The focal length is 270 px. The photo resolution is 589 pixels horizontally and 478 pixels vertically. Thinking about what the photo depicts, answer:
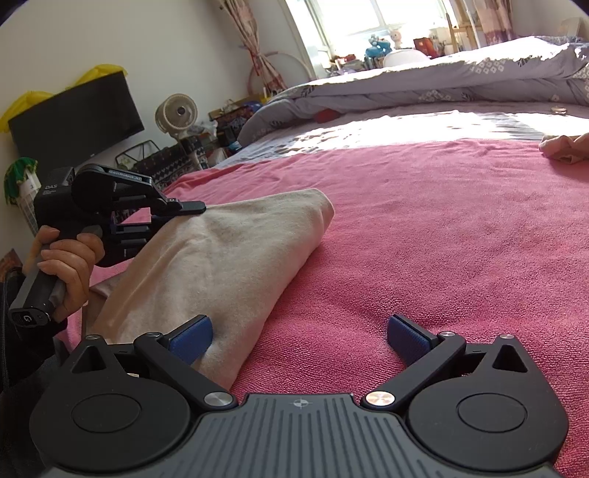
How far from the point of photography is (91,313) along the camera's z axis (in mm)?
219

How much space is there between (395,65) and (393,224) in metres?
1.749

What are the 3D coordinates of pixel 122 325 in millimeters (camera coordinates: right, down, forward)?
(-143, 58, 181)

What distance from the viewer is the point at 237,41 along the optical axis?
6.872 ft

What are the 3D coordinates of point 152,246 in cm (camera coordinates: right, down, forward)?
(-14.3, -0.8, 23.9)

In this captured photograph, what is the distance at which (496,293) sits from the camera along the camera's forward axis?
0.445 ft

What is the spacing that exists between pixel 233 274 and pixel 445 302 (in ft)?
0.450

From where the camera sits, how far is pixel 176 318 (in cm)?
15.9

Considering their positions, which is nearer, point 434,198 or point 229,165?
point 434,198

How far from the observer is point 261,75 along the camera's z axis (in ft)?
7.443

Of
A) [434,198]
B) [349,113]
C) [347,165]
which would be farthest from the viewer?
[349,113]

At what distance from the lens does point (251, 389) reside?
0.133 m

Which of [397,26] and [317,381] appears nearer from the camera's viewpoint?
[317,381]

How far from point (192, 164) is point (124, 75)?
870mm

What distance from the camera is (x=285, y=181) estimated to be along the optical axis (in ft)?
1.528

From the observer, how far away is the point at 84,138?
46.10 inches

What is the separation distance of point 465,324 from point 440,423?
0.099 meters

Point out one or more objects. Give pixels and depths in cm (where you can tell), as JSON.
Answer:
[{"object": "fan", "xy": [176, 114], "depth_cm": 142.2}, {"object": "grey patterned duvet", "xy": [441, 88], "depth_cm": 77.7}, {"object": "black screen", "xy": [77, 117]}, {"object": "beige garment", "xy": [213, 265], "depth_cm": 20.1}, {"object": "pink blanket", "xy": [423, 228], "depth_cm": 22.2}]
